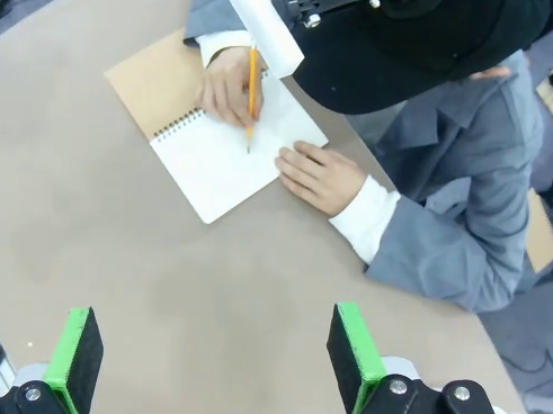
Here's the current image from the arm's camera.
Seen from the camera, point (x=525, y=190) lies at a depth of 47.9 cm.
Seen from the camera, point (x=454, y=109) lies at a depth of 47.4 cm.
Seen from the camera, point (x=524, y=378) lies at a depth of 141.9 cm.
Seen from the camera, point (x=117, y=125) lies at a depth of 54.5 cm.
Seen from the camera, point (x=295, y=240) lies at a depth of 54.1 cm.
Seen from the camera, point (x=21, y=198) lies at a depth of 50.5 cm.
